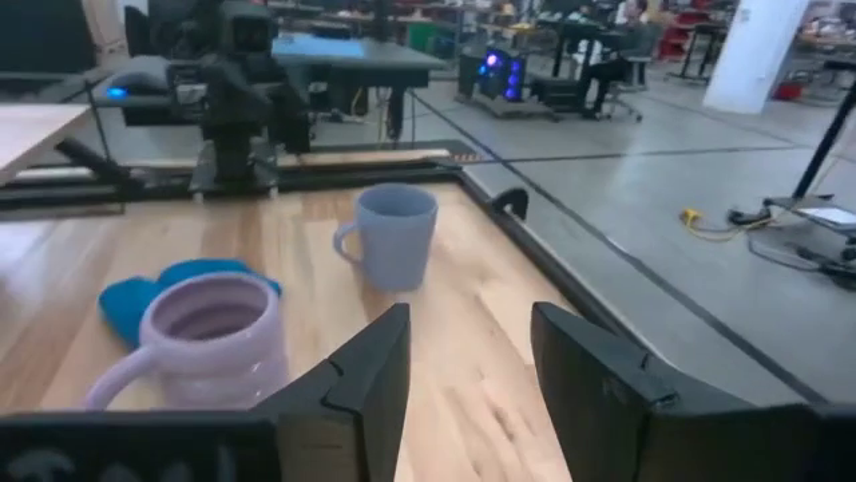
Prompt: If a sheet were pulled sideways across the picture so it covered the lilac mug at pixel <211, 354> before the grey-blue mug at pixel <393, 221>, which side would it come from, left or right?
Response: left

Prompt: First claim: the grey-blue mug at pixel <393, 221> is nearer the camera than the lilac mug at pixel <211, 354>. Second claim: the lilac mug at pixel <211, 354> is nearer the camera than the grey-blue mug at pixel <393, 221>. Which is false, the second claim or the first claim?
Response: the first claim

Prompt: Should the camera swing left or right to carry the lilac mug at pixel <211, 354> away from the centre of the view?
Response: right

